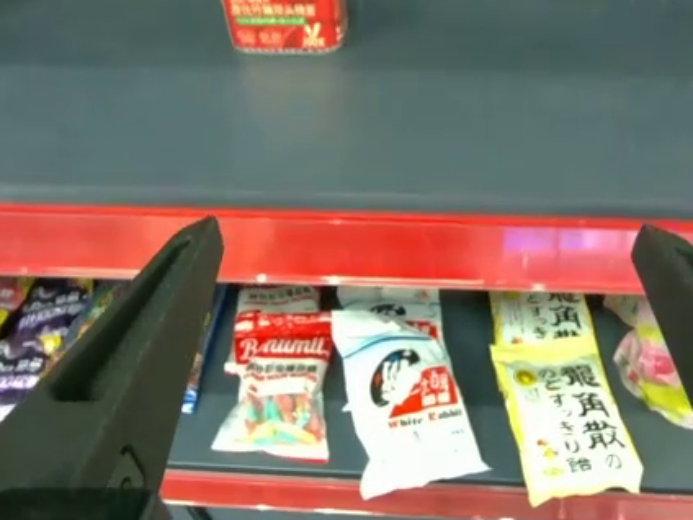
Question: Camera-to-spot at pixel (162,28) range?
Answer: roughly 43.8 cm

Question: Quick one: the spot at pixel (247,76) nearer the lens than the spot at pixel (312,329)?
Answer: yes

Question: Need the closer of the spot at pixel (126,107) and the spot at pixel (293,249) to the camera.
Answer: the spot at pixel (293,249)

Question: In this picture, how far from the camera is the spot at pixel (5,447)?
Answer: roughly 7.5 cm

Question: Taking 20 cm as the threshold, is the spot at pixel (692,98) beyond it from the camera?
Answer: yes

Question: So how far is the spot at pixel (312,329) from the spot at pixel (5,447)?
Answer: roughly 60.6 cm

